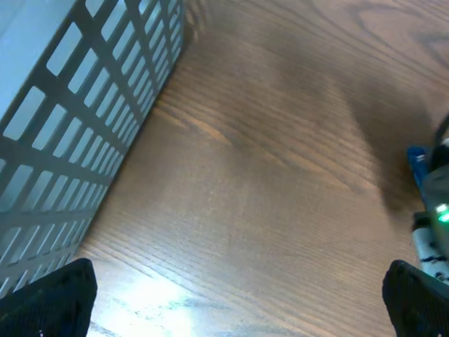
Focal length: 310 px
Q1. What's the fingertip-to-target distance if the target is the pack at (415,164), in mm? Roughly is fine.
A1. 356

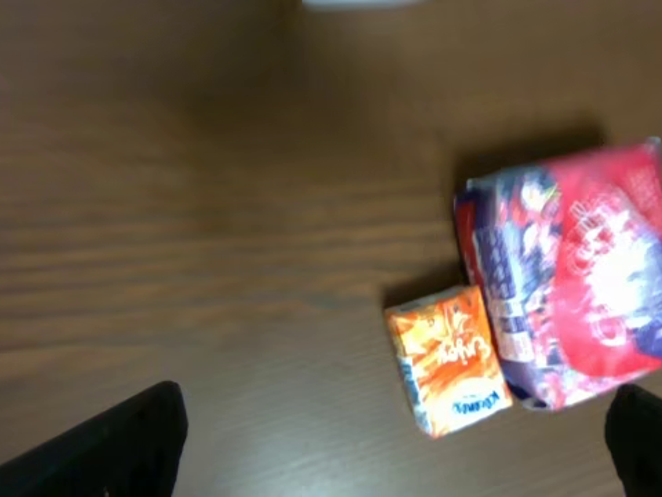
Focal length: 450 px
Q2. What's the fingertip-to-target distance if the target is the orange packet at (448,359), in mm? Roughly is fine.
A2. 155

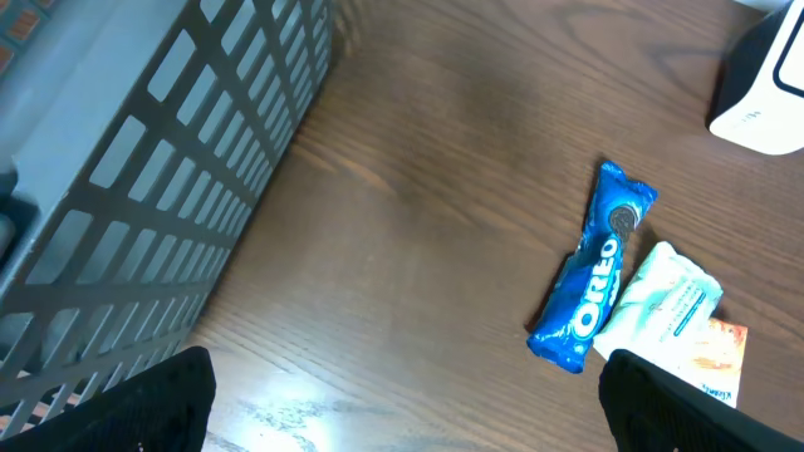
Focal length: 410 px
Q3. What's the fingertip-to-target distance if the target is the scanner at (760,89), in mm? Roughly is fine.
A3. 448

